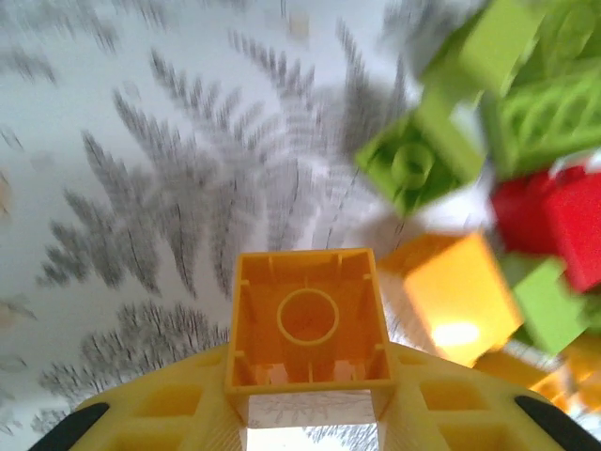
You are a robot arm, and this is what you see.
**Question:** How far apart, point to point, are the orange brick at <308, 319> and point <518, 353>?
**Answer:** About 12.3 cm.

**Question:** I want to know how far point <179, 63> is from the camera.
**Answer:** About 13.4 cm.

**Question:** The orange brick at <308, 319> — depth?
**Answer:** About 9.3 cm.

**Question:** Estimate how far from the lens point <518, 353> is.
**Answer:** About 16.3 cm.

**Question:** Of point <25, 69> and point <517, 351>, which is a longer way from the camera?
**Answer:** Point <517, 351>.

**Question:** Depth reading at point <192, 122>?
**Answer:** About 13.5 cm.

